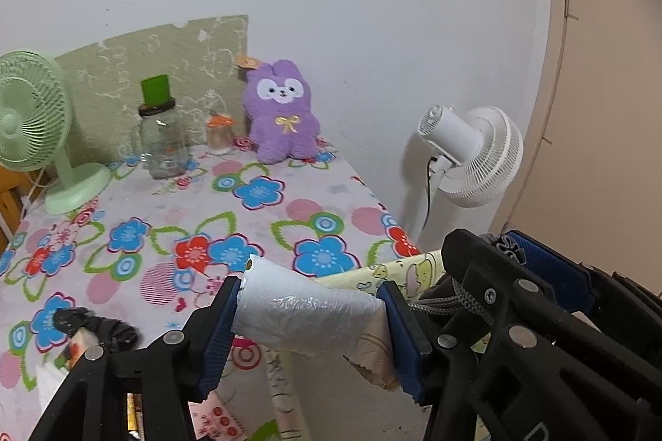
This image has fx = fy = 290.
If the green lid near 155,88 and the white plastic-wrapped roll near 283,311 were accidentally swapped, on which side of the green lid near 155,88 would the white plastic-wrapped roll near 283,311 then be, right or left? left
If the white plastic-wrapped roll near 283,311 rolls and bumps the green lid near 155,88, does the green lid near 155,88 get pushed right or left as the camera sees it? left
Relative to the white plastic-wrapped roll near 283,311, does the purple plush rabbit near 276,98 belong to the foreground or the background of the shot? the background
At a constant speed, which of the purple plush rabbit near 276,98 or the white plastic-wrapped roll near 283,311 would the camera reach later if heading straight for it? the purple plush rabbit
